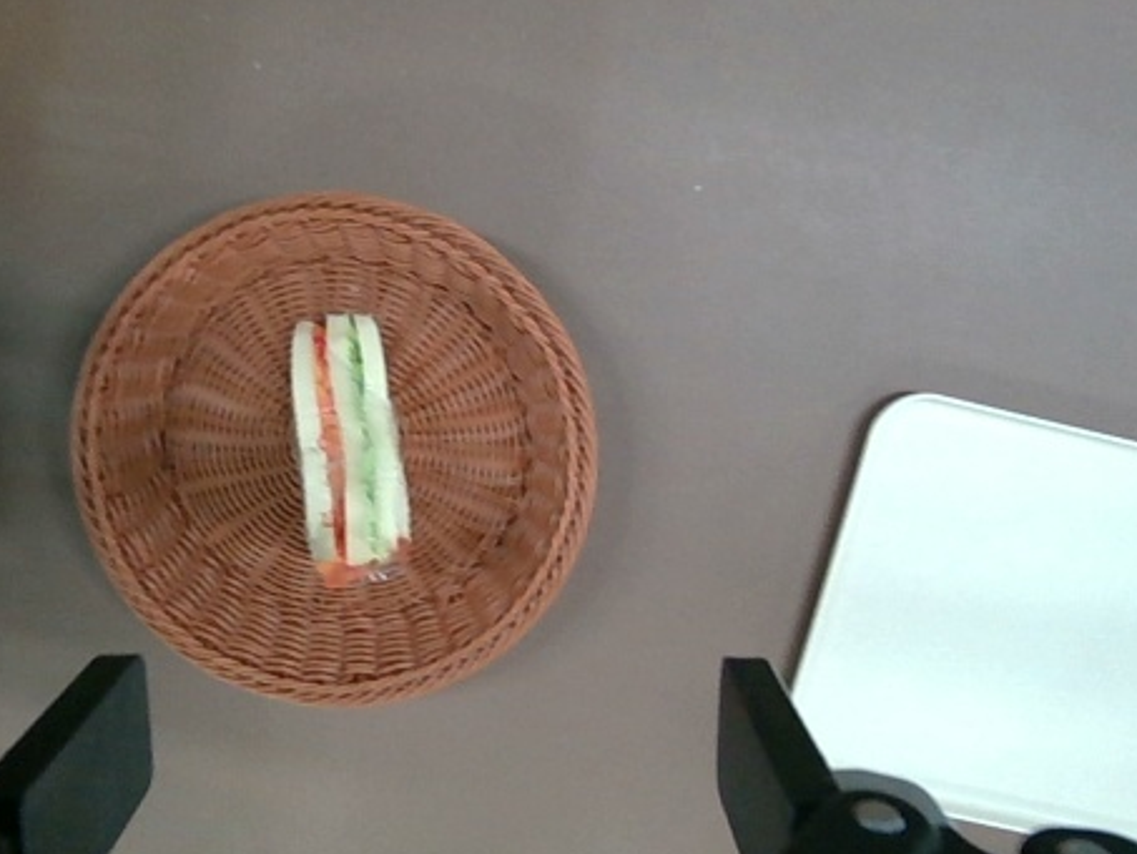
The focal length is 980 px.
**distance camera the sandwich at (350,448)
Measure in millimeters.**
The depth is 507 millimeters.

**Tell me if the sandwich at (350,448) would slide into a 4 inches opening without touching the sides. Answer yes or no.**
Yes.

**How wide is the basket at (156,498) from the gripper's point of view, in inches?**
Maybe 11.7 inches.

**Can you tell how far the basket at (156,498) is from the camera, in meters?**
Roughly 0.581 meters from the viewpoint.

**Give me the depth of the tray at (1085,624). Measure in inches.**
About 24.4 inches from the camera.

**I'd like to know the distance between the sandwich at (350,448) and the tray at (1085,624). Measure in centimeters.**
Around 48.2 centimeters, point to point.

